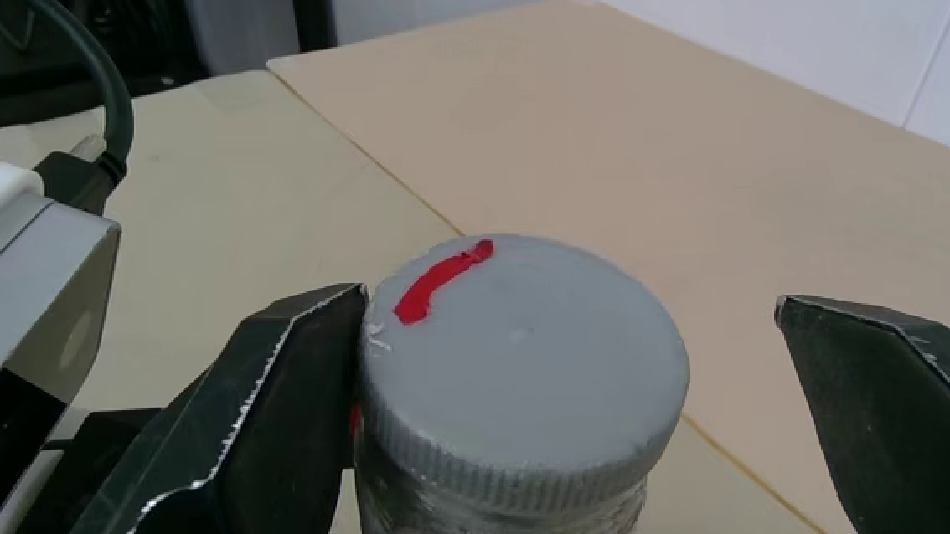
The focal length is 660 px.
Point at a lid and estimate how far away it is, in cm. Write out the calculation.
Location: (521, 357)
Edge pixels: (366, 370), (688, 378)
Size in the image = √((688 - 366)² + (378 - 370)²) = 322 px
Real size ≈ 4.2 cm
Distance = focal length · real size / size in the image = 660 · 4.2 / 322 = 8.6 cm
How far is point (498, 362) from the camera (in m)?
0.079
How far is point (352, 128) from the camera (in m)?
0.512
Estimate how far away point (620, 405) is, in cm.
8.2
